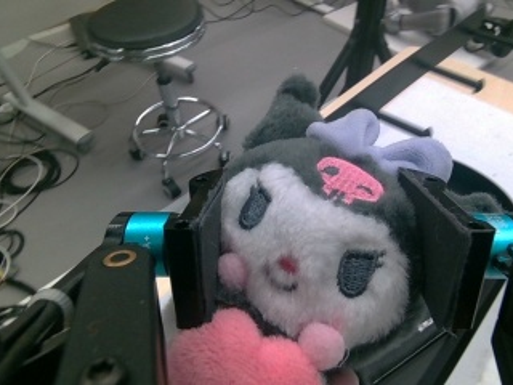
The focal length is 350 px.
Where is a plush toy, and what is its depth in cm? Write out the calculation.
Location: (318, 262)
Edge pixels: (222, 225), (419, 286)
Size in pixels = √((419 − 222)² + (286 − 225)²) = 206 px
True size ≈ 5.5 cm
Distance = focal length × true size / size in pixels = 350 × 5.5 / 206 = 9.3 cm
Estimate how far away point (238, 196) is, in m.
0.096
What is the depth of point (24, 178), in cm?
122.4
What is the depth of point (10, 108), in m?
1.439
